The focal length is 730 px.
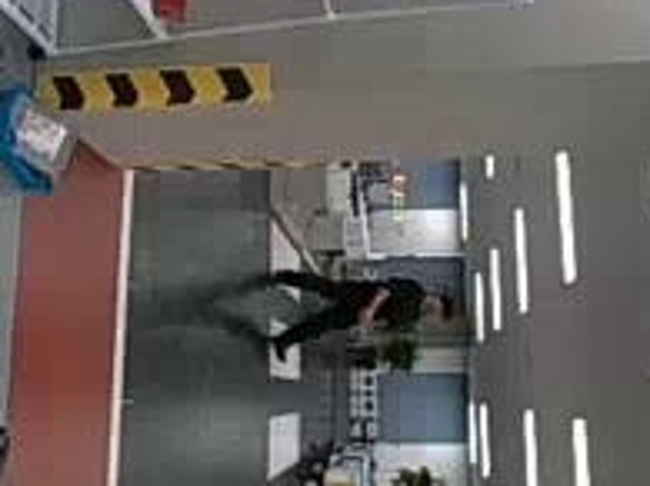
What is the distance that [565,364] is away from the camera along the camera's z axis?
684.3cm

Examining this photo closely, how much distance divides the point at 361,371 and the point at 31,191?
12565mm

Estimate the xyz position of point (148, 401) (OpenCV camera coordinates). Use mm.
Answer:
(-861, 768, 3470)

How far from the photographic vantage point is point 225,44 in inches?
91.82

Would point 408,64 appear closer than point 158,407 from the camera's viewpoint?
Yes

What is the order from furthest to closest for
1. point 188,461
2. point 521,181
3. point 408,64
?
point 521,181
point 188,461
point 408,64

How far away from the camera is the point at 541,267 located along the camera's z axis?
7842 mm

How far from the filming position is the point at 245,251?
585.1 cm

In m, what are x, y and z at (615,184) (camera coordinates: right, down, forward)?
(2.032, -0.411, 5.188)

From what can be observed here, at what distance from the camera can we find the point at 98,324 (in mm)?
2903

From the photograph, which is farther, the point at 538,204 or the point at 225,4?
the point at 538,204

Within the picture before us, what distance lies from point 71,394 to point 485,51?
187.4 cm

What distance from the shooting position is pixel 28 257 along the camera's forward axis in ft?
7.654

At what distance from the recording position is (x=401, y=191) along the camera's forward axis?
1230.3 centimetres

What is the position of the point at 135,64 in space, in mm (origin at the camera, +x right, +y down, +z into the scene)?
(-625, -585, 2345)

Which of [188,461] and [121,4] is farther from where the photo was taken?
[188,461]

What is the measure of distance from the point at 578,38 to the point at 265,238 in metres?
4.701

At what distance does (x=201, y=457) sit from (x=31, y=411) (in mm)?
2234

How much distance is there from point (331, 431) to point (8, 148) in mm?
10818

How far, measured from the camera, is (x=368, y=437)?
14240 mm

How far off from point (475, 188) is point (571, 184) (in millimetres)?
5335

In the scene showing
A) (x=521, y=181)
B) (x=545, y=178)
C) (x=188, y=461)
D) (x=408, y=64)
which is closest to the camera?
(x=408, y=64)

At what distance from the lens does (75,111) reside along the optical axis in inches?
96.46
